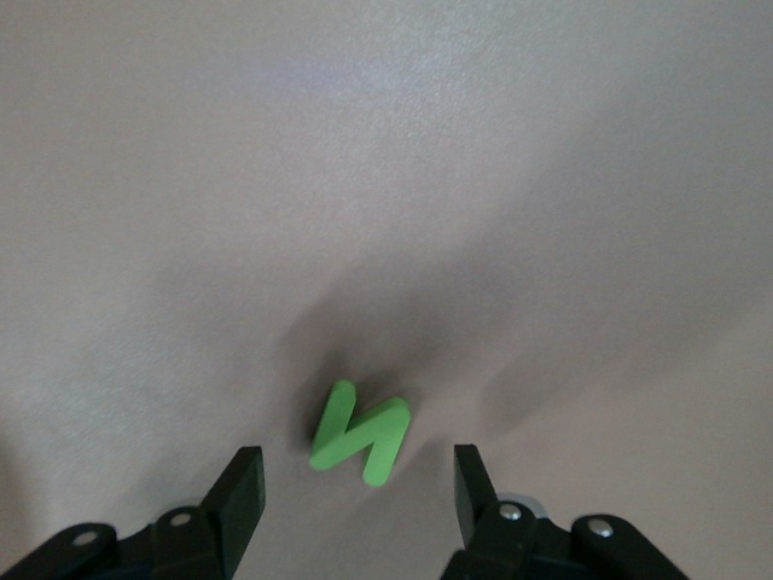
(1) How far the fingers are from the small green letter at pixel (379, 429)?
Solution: 13 millimetres
